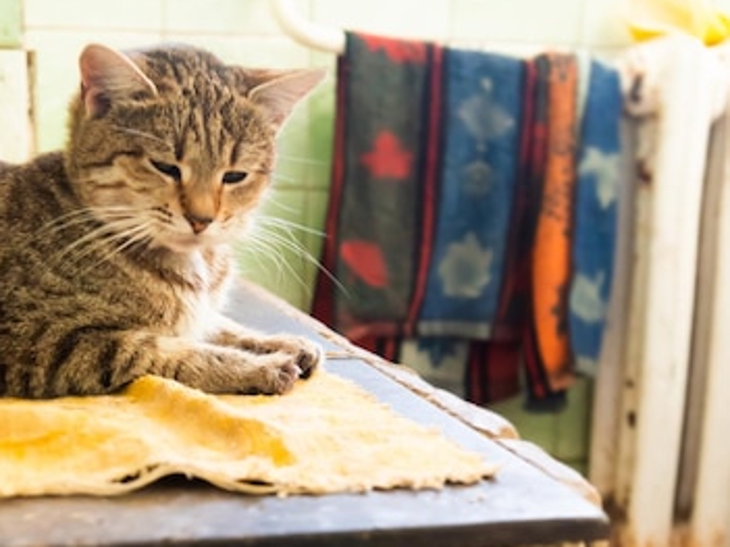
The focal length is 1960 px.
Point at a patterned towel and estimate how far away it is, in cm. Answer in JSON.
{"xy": [473, 215], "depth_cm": 193.3}
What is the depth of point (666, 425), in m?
2.001
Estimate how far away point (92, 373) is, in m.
1.385
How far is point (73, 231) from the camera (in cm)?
145.9
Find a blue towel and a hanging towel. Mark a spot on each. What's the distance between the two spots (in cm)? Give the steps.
Blue towel: at (593, 213), depth ≈ 195.0 cm
Hanging towel: at (516, 273), depth ≈ 198.3 cm
Offset in the image plane ≈ 9.2 cm
Depth offset = 198.3 - 195.0 = 3.3 cm
Total distance = sqrt(offset in the image plane^2 + depth offset^2) = sqrt(9.2^2 + 3.3^2) = 9.8 cm
